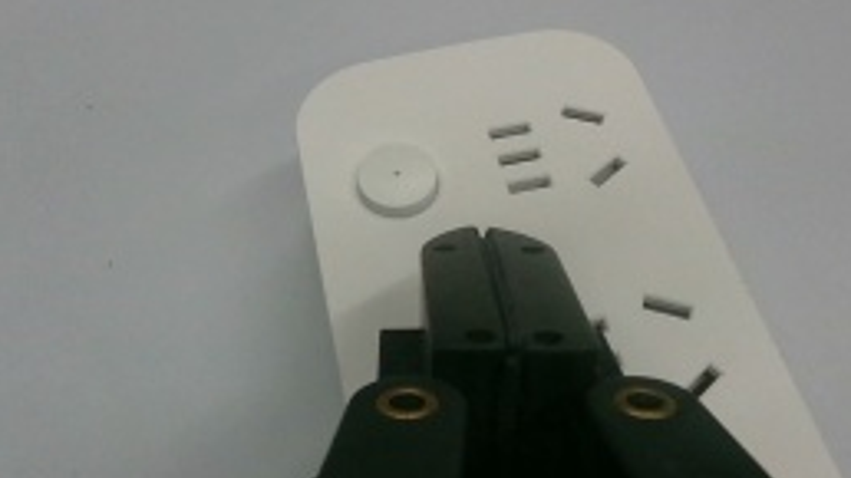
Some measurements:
Edge to edge, how wide is the round button seen at 394,176 (inches)?
Roughly 0.5 in
Could you estimate how far the power strip is from the camera (inches)?
Roughly 5.2 in
From this vantage point, how far off is the round button seen at 394,176 (inches)?
Roughly 5.0 in
